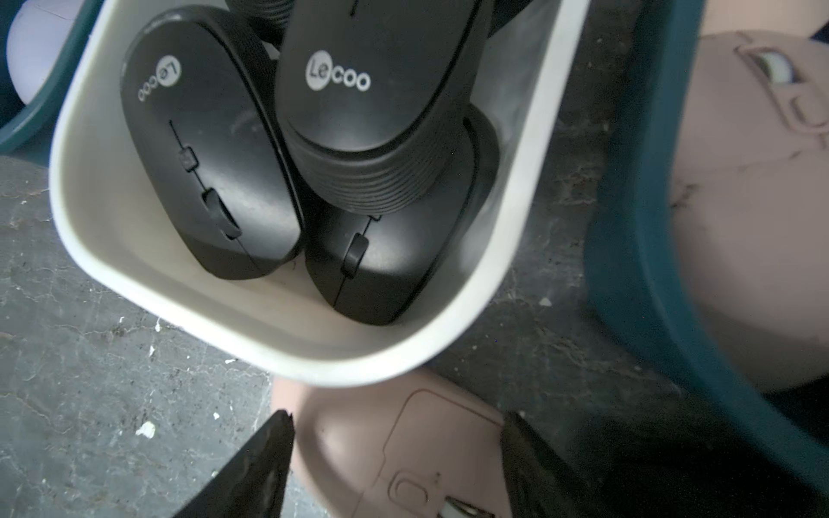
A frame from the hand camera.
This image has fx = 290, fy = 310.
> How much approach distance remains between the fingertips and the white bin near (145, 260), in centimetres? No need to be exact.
About 3 centimetres
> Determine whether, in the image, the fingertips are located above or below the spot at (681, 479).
Above
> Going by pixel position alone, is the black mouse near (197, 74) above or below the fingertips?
Above
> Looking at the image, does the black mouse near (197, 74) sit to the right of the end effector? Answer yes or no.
No
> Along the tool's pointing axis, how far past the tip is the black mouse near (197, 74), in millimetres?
About 46 millimetres
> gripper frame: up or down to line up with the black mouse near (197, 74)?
Up
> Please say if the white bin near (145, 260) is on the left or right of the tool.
Left
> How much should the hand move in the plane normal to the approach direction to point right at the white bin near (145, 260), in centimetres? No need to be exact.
Left by 10 centimetres, then up by 4 centimetres
